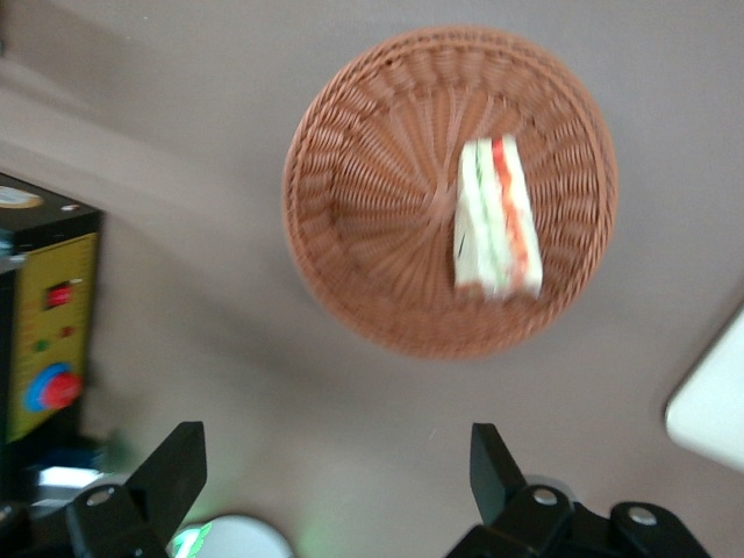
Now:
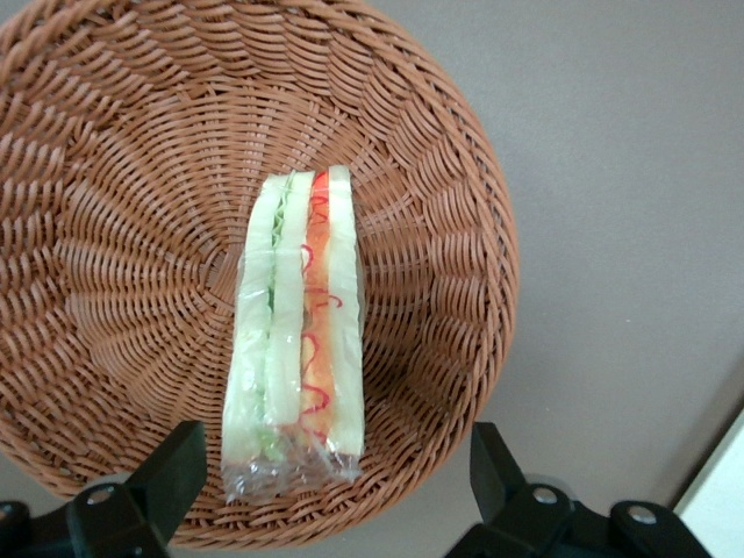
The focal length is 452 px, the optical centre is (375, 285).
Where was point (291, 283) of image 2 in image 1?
[495, 203]
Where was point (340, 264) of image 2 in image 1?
[518, 193]
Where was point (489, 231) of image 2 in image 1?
[600, 173]
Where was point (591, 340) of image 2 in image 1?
[662, 237]
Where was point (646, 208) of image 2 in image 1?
[706, 149]
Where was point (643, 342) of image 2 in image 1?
[698, 238]
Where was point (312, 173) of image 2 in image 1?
[490, 139]
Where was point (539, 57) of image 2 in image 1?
[636, 55]
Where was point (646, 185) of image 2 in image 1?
[707, 134]
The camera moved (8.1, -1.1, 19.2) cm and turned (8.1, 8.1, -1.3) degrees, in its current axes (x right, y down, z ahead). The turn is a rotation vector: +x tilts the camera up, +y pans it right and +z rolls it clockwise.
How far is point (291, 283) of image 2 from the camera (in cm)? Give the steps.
Match in image 1: (495, 203)
Lens distortion: small
Corrected for the turn = (495, 203) rotated by (-8.1, -8.1, 1.3) degrees = (428, 271)
Parallax in x = 428 − 291 = 137 px
Pixels from centre = 428 − 375 = 53 px
Depth = (focal length × move right − pixels from centre × move ahead) ÷ parallax = (452 × 8.1 − 53 × 19.2) ÷ 137 = (3661.2 − 1017.6) ÷ 137 = 2643.6 ÷ 137 = 19.3 cm
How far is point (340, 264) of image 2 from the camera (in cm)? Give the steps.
Match in image 1: (518, 193)
Lens distortion: small
Corrected for the turn = (518, 193) rotated by (-8.1, -8.1, 1.3) degrees = (450, 263)
Parallax in x = 450 − 340 = 110 px
Pixels from centre = 450 − 375 = 75 px
Depth = (focal length × move right − pixels from centre × move ahead) ÷ parallax = (452 × 8.1 − 75 × 19.2) ÷ 110 = (3661.2 − 1440) ÷ 110 = 2221.2 ÷ 110 = 20.2 cm
